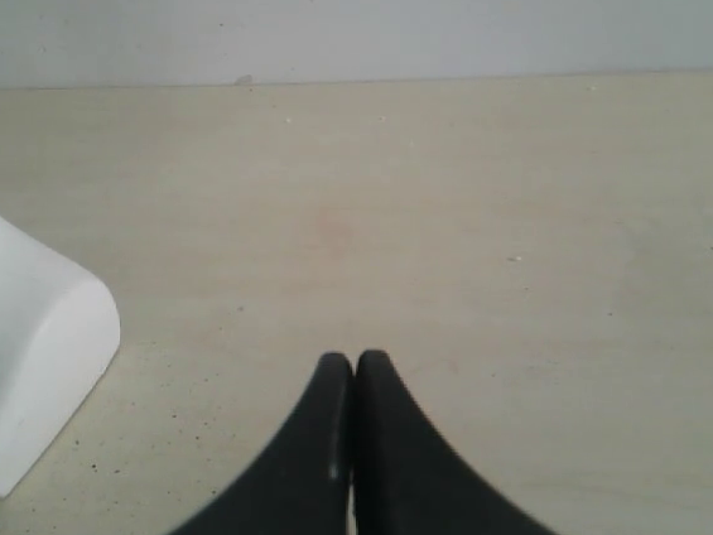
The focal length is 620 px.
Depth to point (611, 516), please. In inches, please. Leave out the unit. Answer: 10.4
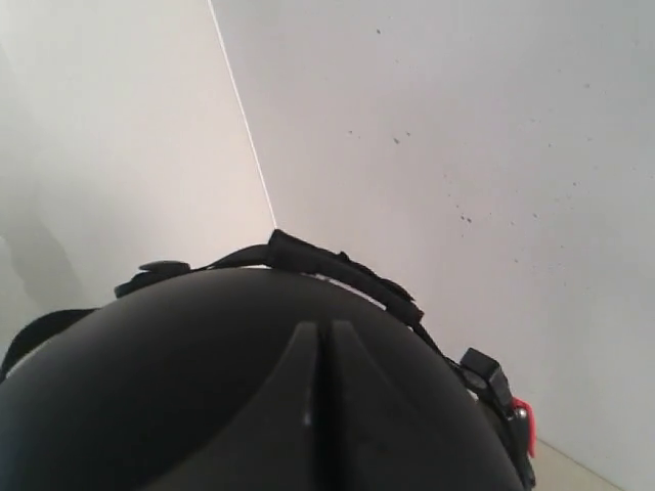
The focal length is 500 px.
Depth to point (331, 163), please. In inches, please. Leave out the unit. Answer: 32.0
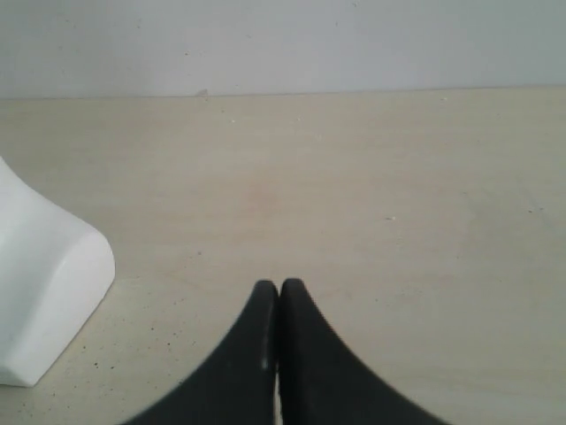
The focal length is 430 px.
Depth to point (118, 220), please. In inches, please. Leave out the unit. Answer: 16.8
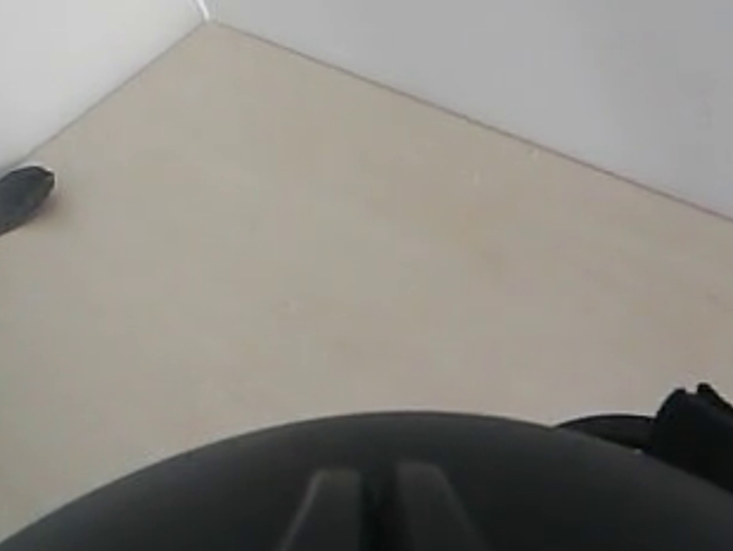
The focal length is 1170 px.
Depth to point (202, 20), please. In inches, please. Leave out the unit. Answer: 36.6
